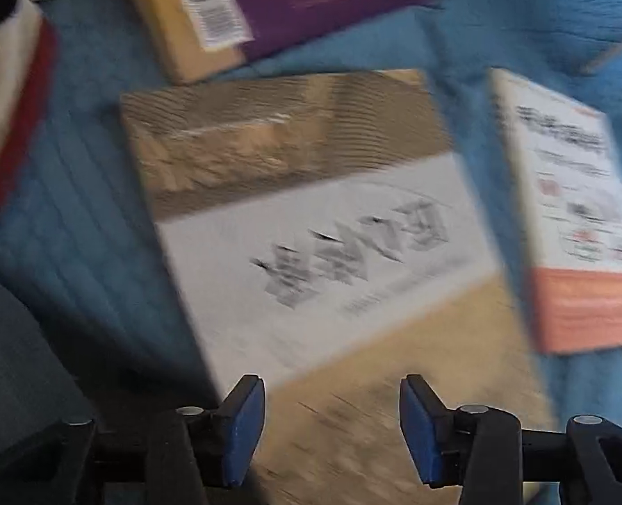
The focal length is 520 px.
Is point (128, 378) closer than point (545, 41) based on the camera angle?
Yes

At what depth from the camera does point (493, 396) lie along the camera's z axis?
286 mm

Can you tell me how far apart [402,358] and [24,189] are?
0.197 meters

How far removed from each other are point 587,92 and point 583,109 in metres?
0.035

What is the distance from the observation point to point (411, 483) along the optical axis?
9.57 inches

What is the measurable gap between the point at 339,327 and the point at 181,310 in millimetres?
76

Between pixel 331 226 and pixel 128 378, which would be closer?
pixel 128 378

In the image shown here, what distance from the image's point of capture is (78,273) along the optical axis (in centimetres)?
19.9

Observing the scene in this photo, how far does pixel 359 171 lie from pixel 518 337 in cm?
14.6

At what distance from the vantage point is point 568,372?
336 millimetres

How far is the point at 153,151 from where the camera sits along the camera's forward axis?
0.742ft

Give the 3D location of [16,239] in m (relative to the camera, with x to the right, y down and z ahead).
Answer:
(-0.121, -0.006, 0.189)

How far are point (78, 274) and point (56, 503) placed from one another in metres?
0.151

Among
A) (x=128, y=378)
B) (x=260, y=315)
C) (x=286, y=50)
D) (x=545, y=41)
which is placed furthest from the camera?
(x=545, y=41)

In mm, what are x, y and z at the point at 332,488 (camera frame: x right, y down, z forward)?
(9, 108, 221)

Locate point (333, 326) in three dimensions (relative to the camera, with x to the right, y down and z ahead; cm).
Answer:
(1.0, 3.5, 24.6)

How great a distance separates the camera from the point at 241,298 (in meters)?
0.230

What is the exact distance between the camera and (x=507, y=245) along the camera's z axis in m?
0.328

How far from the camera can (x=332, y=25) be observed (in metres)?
0.293

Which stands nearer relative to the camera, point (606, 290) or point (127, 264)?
point (127, 264)

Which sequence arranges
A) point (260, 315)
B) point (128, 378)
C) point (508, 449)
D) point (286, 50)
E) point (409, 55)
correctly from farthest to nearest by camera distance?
point (409, 55)
point (286, 50)
point (260, 315)
point (128, 378)
point (508, 449)

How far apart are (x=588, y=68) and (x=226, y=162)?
1.250 ft

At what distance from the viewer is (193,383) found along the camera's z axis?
0.211m
